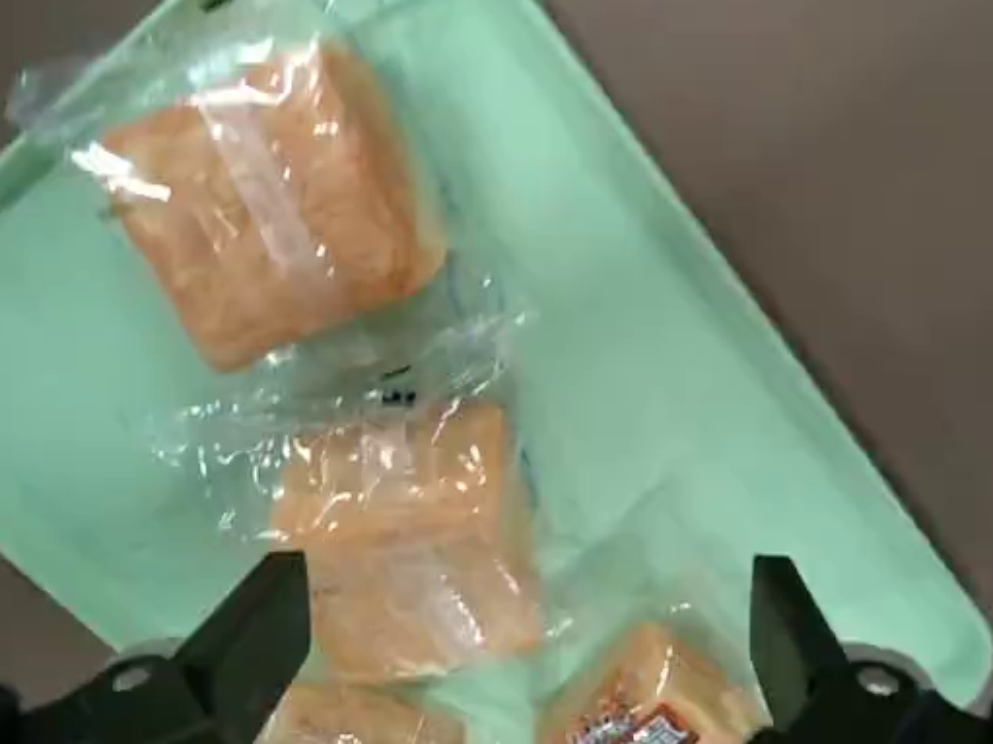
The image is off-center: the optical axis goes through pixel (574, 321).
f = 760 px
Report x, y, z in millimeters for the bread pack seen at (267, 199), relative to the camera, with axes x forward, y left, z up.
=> [200, 82, 33]
